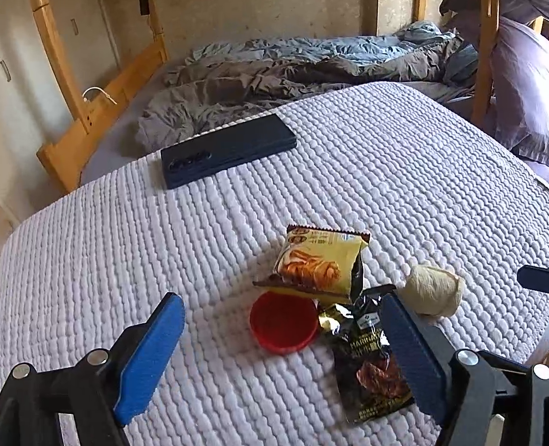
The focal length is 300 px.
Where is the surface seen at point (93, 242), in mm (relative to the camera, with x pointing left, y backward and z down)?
(193, -272, 20)

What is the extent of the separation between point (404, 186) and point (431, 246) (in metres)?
0.08

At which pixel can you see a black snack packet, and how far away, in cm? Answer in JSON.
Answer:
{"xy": [372, 366], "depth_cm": 17.0}

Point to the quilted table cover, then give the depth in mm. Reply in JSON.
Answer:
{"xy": [196, 247], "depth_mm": 256}

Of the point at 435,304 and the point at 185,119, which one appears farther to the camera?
the point at 185,119

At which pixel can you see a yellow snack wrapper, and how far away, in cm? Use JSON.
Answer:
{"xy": [318, 265], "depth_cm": 18.3}

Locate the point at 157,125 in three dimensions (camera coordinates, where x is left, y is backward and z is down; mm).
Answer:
(447, -1020, -372)

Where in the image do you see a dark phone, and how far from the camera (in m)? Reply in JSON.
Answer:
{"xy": [228, 148], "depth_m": 0.325}

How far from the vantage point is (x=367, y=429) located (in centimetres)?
14.8

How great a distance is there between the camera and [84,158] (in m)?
1.05

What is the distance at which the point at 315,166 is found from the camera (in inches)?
12.35

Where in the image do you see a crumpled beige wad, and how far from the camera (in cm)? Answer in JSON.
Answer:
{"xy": [430, 288], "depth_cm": 17.6}

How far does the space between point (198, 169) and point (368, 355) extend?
0.25 m

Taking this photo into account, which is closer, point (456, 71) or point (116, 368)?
point (116, 368)

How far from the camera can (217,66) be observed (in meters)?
1.34

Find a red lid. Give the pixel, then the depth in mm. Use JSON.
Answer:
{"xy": [283, 325], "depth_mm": 193}

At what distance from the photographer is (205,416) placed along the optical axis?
163 millimetres

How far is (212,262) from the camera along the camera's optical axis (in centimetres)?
24.5

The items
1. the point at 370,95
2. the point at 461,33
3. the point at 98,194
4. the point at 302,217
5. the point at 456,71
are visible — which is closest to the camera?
the point at 302,217

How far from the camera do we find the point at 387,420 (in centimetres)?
15.0

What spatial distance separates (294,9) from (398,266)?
2366 mm

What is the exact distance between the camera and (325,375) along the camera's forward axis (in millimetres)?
176

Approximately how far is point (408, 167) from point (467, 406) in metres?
0.29
